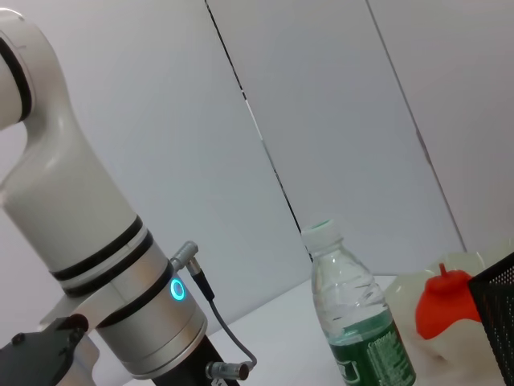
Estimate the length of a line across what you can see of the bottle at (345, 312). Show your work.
Real size ≈ 5.8 cm
Opposite edges: (320, 323), (384, 297)
Size in the image = √((384 - 320)² + (323 - 297)²) = 69 px
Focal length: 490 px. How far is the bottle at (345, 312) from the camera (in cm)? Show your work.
Distance = focal length · real size / size in the image = 490 · 5.8 / 69 = 41.2 cm
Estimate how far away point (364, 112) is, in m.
0.721
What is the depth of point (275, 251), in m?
0.983
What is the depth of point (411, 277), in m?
0.586
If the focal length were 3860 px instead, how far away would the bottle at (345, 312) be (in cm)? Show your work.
Distance = focal length · real size / size in the image = 3860 · 5.8 / 69 = 324.5 cm
